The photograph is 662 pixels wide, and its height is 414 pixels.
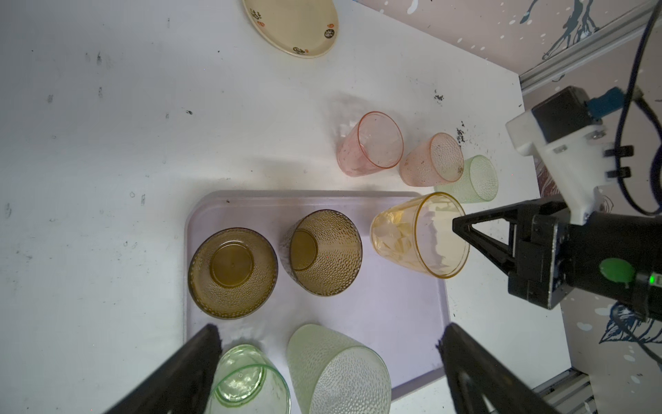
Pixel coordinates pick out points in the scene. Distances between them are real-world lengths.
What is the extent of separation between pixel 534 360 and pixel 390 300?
39.5 centimetres

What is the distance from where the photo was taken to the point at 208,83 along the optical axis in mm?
300

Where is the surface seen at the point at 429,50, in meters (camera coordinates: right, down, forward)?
(0.215, -0.305, 0.500)

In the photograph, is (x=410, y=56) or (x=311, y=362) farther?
(x=410, y=56)

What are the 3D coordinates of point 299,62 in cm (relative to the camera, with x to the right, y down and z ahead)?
(-4.7, -20.2, 36.0)

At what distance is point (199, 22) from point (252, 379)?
16.49 inches

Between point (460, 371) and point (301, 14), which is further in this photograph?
point (301, 14)

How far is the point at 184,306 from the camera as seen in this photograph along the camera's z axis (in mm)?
249

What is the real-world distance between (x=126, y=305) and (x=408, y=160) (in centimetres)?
39.8

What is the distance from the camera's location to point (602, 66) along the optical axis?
550mm

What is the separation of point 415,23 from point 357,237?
0.499 meters

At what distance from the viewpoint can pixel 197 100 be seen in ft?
0.952

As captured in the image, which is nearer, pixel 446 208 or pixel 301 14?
pixel 446 208

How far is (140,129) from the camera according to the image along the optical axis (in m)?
0.261

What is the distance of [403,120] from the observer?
436 mm

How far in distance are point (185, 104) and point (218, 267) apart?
18.9 centimetres

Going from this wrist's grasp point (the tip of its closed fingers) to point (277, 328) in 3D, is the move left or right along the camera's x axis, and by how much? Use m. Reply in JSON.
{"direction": "left", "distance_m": 0.064}

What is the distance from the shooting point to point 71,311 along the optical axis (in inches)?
8.49

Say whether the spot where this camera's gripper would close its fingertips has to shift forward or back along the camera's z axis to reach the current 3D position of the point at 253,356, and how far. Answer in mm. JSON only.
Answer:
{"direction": "forward", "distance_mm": 123}

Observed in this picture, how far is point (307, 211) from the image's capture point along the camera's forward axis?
0.324 metres

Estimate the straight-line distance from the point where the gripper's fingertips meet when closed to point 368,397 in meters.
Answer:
0.156

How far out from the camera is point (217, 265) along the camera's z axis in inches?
10.44

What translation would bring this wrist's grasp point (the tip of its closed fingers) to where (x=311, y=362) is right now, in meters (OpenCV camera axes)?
(-0.016, 0.082, 0.111)

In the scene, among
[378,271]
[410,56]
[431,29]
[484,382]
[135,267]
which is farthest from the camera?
[431,29]

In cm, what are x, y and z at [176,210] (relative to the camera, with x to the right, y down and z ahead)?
(-17.3, 0.8, 26.3)

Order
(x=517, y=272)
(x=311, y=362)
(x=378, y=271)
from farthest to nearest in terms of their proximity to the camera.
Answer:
(x=378, y=271)
(x=311, y=362)
(x=517, y=272)

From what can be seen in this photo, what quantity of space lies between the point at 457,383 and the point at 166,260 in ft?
0.913
